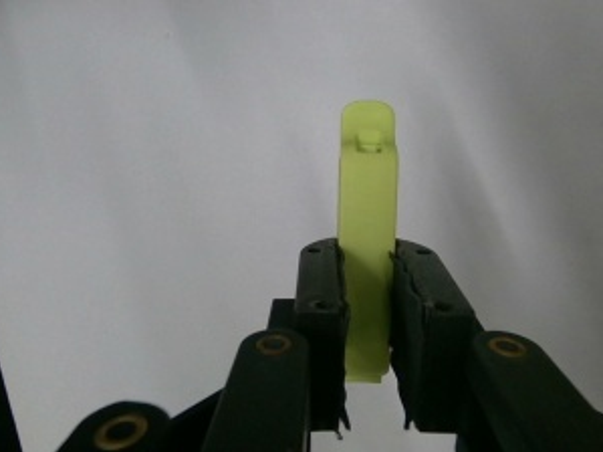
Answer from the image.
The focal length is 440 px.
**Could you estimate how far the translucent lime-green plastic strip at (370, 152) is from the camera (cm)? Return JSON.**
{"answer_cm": 8.5}

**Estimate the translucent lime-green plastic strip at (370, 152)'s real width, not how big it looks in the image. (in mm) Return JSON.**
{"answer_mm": 11}

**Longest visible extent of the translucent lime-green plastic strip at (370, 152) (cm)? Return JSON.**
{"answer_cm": 5.7}

